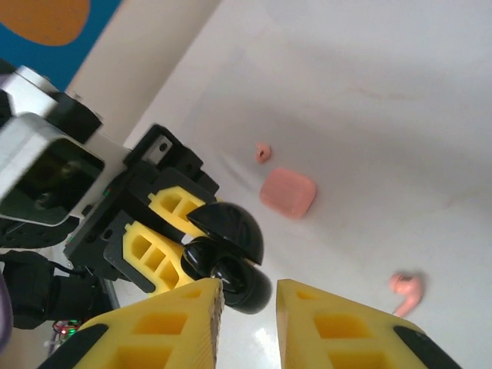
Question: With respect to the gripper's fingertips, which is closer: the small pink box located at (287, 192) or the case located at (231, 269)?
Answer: case

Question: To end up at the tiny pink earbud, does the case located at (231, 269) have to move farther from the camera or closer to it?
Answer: farther

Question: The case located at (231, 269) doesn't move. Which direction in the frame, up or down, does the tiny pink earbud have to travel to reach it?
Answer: down

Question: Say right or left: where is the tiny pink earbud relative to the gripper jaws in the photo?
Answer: right

